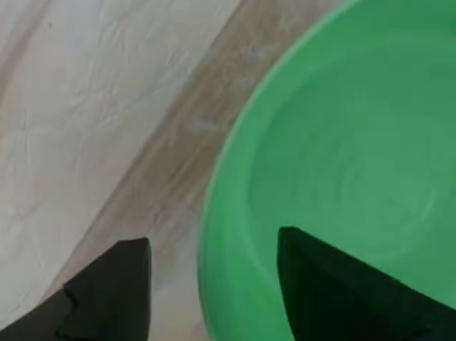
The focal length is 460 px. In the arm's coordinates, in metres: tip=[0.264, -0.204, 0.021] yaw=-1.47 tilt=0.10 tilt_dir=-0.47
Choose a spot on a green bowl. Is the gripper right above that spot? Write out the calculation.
Green bowl: pixel (418, 146)
Going straight down, the gripper lands at: (199, 210)
Error right in the image ≈ 0.069 m
Error up in the image ≈ 0.016 m
Image right, in the arm's axes = (cos(yaw), sin(yaw)) = (cos(-1.47), sin(-1.47)) = (0.101, -0.995)
Image up, in the arm's axes = (-sin(yaw), cos(yaw)) = (0.995, 0.101)
Move = error right · image right + error up · image up = 0.069 · (0.101, -0.995) + 0.016 · (0.995, 0.101) = (0.023, -0.067) m
Goal = tip + move = (0.264, -0.204) + (0.023, -0.067) = (0.287, -0.271) m
Length of the move = √(0.023² + (-0.067)²) = 0.071 m
Lined up (within 0.02 m)? 0.071 ≥ 0.02, so no
